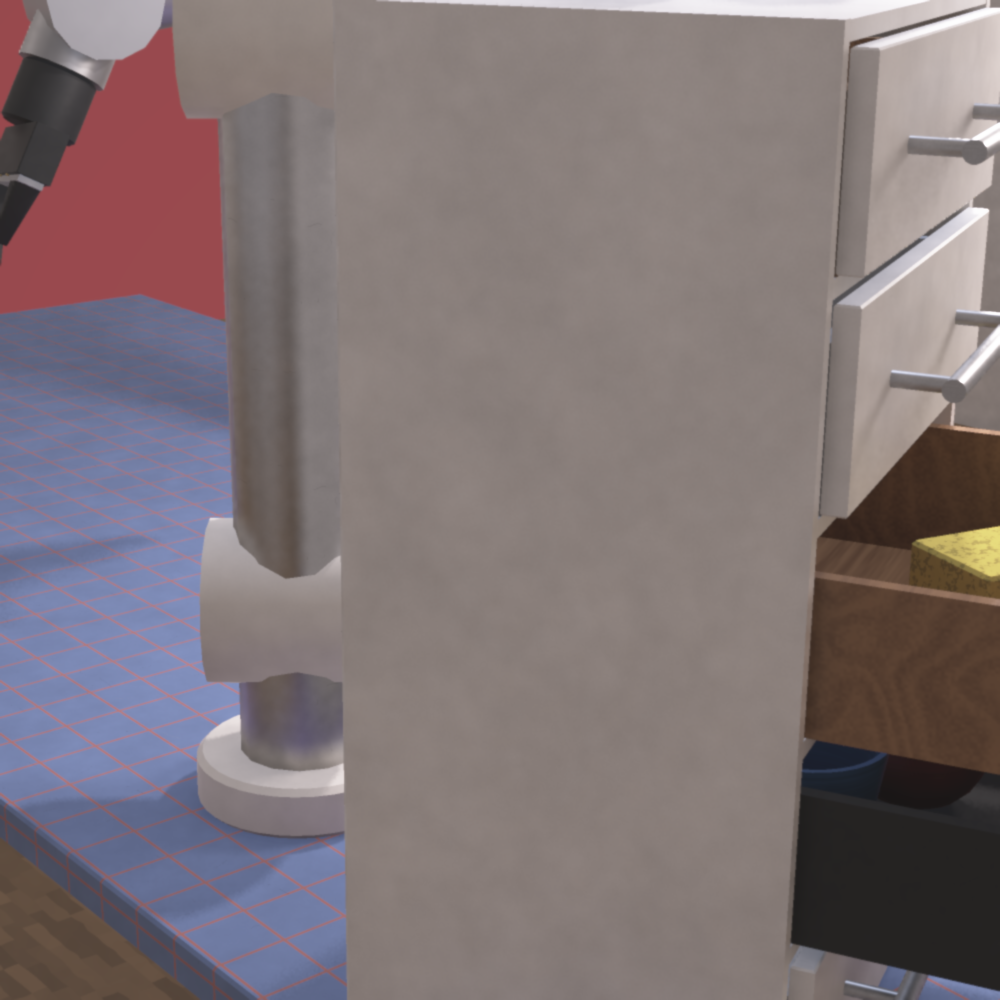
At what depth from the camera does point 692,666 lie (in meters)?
0.87

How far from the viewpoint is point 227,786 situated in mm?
1235

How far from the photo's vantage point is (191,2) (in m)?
1.07

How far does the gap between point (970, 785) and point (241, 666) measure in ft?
1.51

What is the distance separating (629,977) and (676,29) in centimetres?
44.2

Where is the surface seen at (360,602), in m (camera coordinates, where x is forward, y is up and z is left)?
(0.930, -0.049, 0.067)

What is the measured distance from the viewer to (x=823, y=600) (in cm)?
84.8

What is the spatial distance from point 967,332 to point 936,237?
92mm

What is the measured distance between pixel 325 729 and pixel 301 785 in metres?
0.04

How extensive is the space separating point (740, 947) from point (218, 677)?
0.45m

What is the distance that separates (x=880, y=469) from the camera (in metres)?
0.88

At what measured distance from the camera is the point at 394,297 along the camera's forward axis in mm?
876

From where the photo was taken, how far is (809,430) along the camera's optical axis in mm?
813

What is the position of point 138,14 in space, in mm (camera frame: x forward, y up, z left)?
(1623, 406, 303)

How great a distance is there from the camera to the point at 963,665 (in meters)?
0.83

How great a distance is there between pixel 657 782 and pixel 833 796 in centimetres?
8.0

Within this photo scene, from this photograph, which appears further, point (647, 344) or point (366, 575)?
point (366, 575)

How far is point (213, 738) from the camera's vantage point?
129.2 centimetres

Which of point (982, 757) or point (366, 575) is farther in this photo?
point (366, 575)

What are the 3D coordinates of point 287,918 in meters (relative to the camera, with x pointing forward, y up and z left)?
(1.140, -0.246, 0.125)
